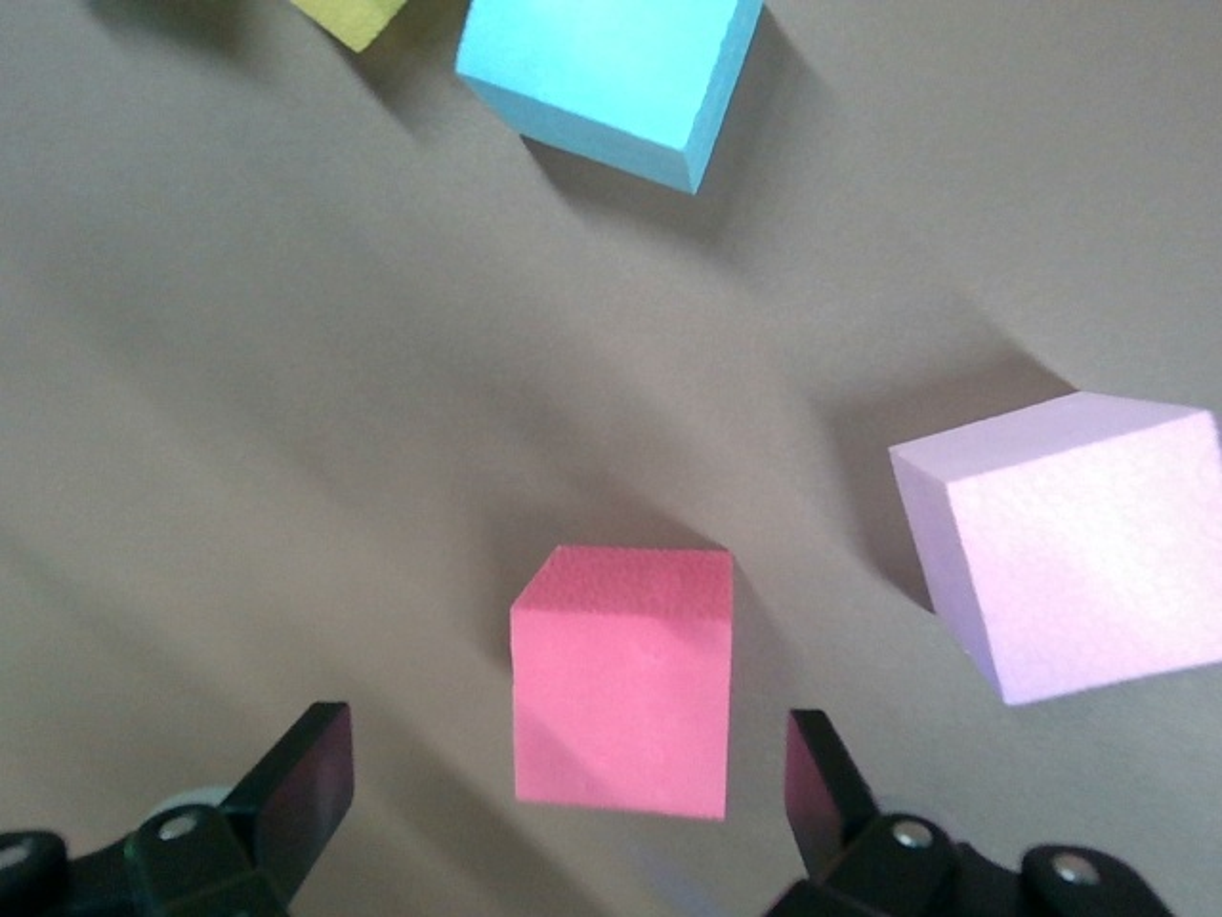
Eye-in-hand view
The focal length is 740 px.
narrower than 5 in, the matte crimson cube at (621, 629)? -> Yes
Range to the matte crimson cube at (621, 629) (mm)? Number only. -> 198
